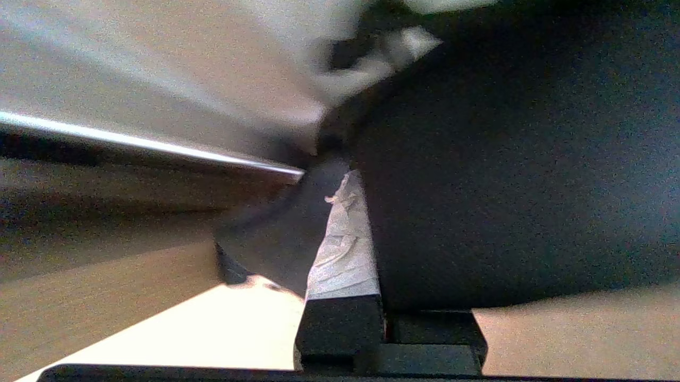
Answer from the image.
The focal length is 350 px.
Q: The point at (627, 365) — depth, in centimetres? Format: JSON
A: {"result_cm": 47}
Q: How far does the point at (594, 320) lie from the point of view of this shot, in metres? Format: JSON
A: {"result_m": 0.48}
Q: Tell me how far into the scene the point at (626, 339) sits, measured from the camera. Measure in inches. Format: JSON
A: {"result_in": 19}
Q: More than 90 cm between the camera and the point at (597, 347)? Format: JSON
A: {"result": false}
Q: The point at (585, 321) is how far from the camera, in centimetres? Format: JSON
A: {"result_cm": 48}
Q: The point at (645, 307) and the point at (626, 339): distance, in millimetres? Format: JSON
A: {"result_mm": 51}
